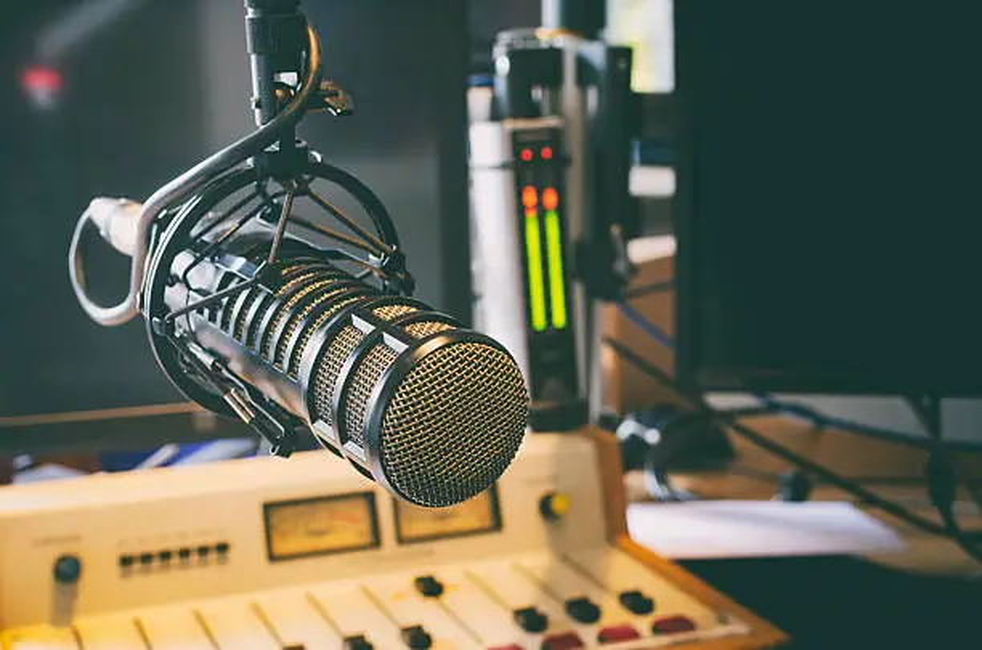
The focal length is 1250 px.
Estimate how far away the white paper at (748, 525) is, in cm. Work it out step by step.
Opposite edges: (628, 528), (892, 530)
Physical size ≈ 29.5 cm
Size in the image = √((892 − 628)² + (530 − 528)²) = 264 px
Distance from the camera = focal length × physical size ÷ size in the image = 1250 × 29.5 ÷ 264 = 139.7 cm
